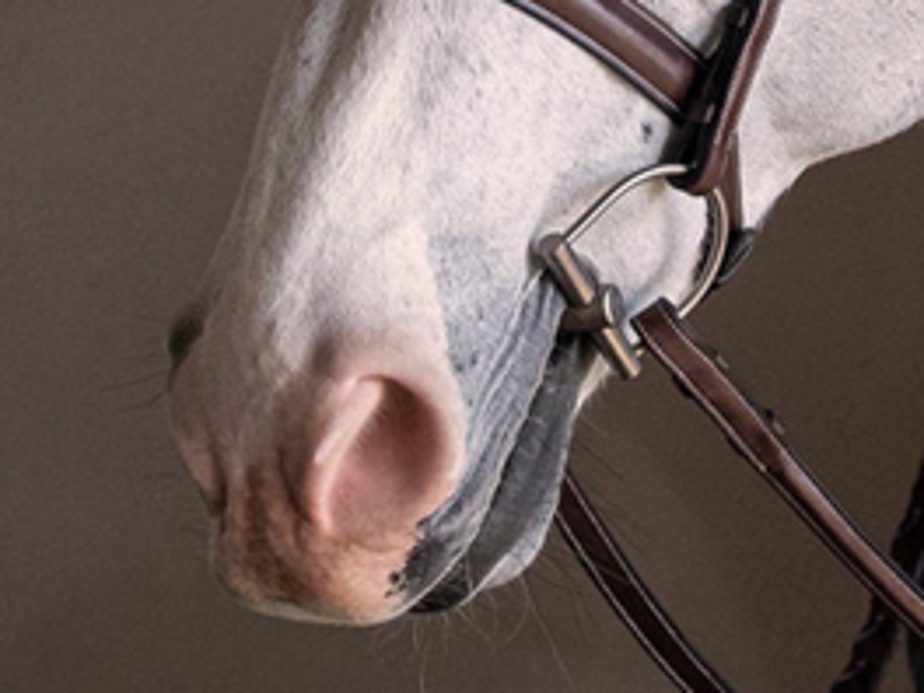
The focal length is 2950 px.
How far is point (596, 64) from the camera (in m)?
1.229
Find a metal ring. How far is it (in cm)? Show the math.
Position in the image: (712, 225)
Opposite edges: (607, 194), (726, 257)
Size in pixels = √((726 - 607)² + (257 - 194)²) = 135 px
Real size ≈ 5.9 cm
Distance from the camera = focal length · real size / size in pixels = 2950 · 5.9 / 135 = 128.9 cm
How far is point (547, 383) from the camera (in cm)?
126.9
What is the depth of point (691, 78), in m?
1.249
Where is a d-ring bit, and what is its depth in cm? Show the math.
Position in the image: (589, 302)
Opposite edges: (544, 236), (635, 376)
Size in pixels = √((635 - 544)² + (376 - 236)²) = 167 px
Real size ≈ 7.0 cm
Distance from the camera = focal length · real size / size in pixels = 2950 · 7.0 / 167 = 123.7 cm
